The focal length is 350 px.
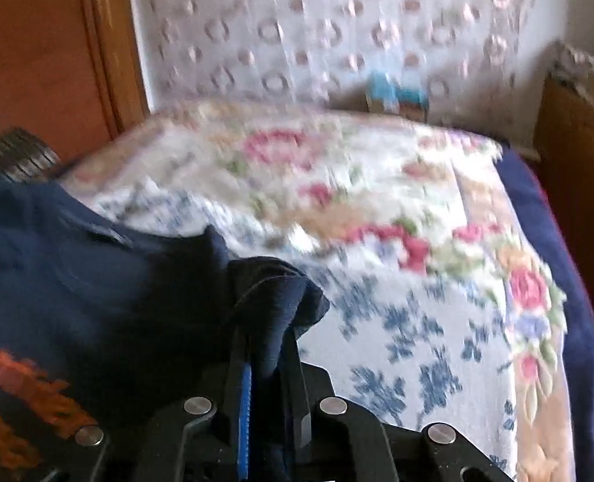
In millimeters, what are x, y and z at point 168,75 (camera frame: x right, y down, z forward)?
(-754, -1011, 1892)

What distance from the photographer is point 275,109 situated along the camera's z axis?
4.223ft

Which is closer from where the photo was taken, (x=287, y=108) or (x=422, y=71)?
(x=287, y=108)

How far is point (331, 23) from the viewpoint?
1.565 m

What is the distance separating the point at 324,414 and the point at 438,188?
84.3cm

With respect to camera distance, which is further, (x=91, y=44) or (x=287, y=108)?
(x=287, y=108)

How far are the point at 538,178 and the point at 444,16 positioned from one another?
96.0 cm

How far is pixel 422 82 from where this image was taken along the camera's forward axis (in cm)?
164.2

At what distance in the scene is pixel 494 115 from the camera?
1.626 metres

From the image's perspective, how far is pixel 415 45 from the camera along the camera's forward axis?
60.67 inches

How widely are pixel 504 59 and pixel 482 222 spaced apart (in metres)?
1.338

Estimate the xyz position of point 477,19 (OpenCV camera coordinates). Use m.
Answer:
(0.932, -1.102, 1.360)

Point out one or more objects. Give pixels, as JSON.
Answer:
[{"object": "blue-flowered sheet", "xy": [408, 333]}]

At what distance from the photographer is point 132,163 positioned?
931 millimetres

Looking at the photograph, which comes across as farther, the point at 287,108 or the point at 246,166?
the point at 287,108

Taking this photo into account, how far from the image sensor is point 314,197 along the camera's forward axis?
77.5cm

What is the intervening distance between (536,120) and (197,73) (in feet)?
6.409

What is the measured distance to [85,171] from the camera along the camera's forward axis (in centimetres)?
84.5
